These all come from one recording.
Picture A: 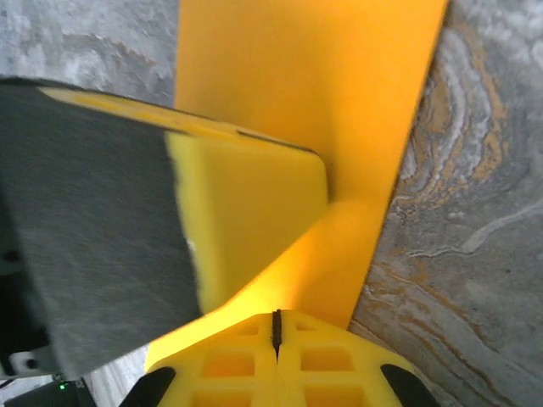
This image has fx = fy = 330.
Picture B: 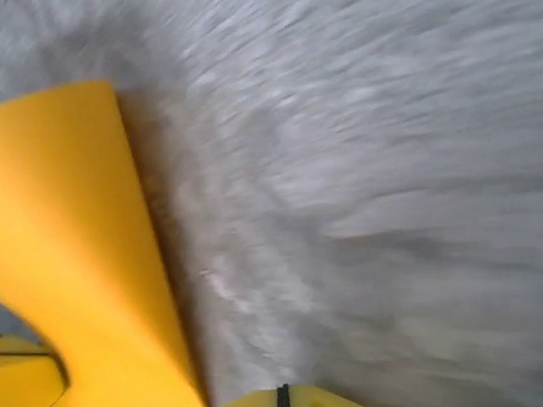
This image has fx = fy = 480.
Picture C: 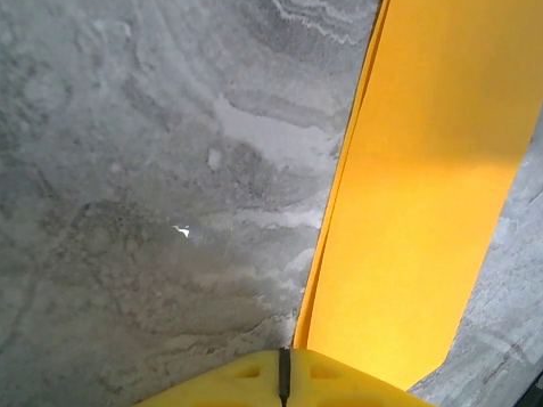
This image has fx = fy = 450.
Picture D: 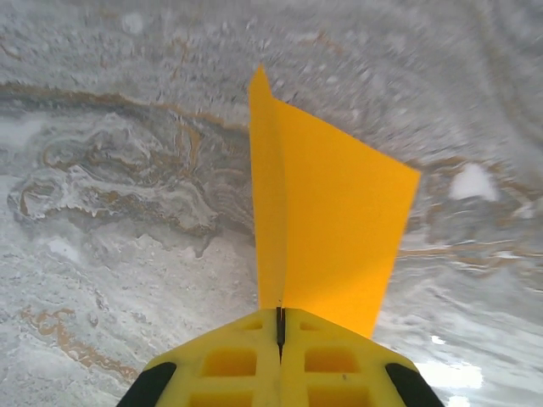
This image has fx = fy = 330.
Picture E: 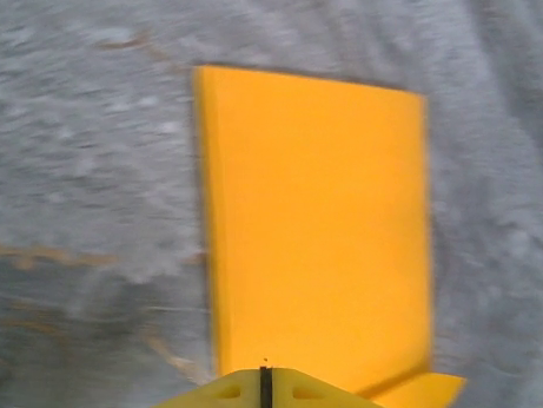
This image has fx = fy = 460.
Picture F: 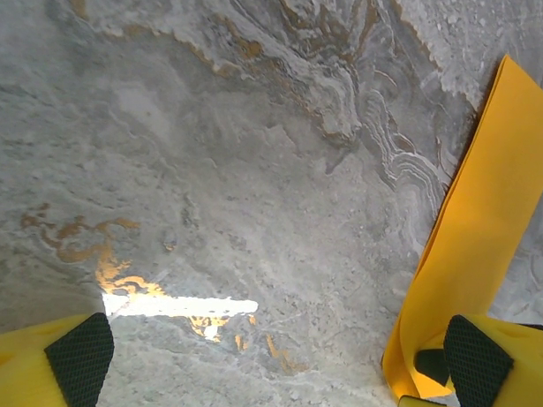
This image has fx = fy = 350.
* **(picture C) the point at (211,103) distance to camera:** 6.1 cm.
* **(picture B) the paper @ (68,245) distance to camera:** 10.3 cm.
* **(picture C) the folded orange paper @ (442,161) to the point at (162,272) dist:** 8.1 cm.
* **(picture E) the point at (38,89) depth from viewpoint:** 9.2 cm.
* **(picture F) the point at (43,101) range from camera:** 8.0 cm.
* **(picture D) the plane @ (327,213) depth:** 15.4 cm.
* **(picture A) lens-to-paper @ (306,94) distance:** 8.7 cm.
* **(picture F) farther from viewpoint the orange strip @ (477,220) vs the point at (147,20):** The orange strip @ (477,220).
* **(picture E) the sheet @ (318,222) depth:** 14.2 cm.
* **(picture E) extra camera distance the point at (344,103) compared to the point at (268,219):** 2.3 cm.
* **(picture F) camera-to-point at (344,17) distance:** 11.6 cm.
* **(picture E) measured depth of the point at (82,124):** 9.7 cm.
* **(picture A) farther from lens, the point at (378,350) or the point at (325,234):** The point at (325,234).
